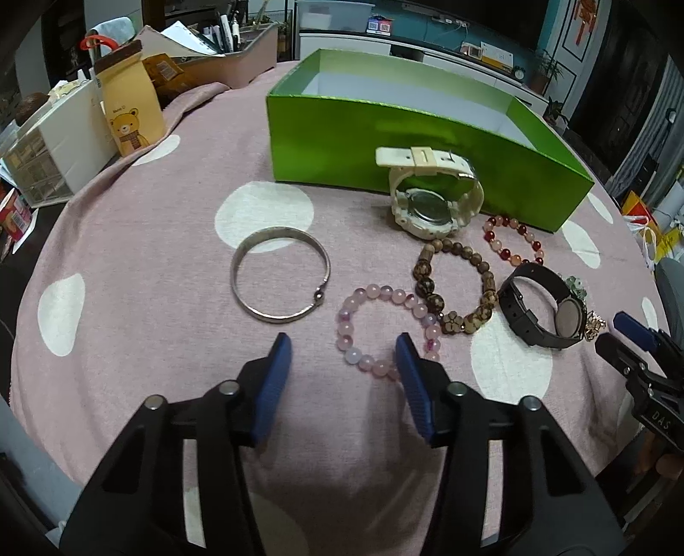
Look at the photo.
Query: is the camera less than 0.78 m away from the spot at (519,87)
(Y/N)
Result: N.
Query: How do the spot at (248,415) and the spot at (481,199) compare, which is closer to the camera?
Result: The spot at (248,415).
Query: What distance separates the spot at (451,192) from the camera (metres)?
Result: Approx. 0.181 m.
Query: What's the distance from my viewpoint to the spot at (365,377) (metres)?
Result: Approx. 0.124 m.
Query: From where the camera stands, is the spot at (133,272) or the spot at (178,404) closer?
Result: The spot at (178,404).
Query: What distance is there between the spot at (178,404) and the spot at (248,415) (metres)?
Result: Approx. 0.028 m.
